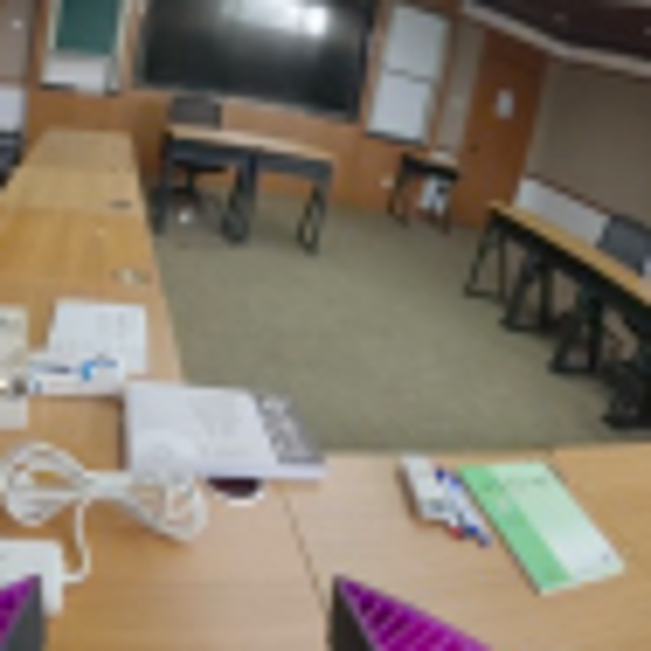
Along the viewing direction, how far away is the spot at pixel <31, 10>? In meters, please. 4.666 m
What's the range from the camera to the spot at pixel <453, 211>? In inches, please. 284.6 in
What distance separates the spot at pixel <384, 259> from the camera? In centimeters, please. 496.8 cm
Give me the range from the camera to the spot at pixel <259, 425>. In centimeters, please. 90.8 cm
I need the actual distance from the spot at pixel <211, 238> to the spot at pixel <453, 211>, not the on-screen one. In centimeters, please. 384.6 cm
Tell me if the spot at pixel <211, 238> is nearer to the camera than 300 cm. No
